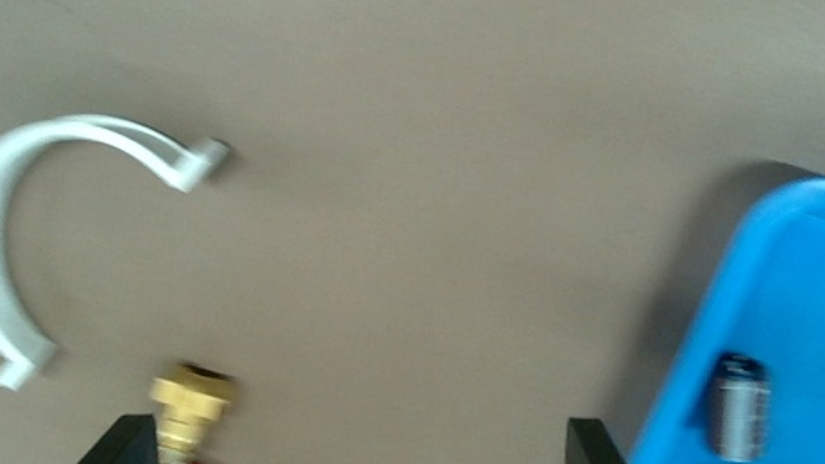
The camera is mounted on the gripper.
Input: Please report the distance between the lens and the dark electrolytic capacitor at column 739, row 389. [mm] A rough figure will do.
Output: 335
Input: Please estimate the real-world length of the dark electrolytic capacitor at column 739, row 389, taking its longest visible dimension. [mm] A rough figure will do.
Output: 52
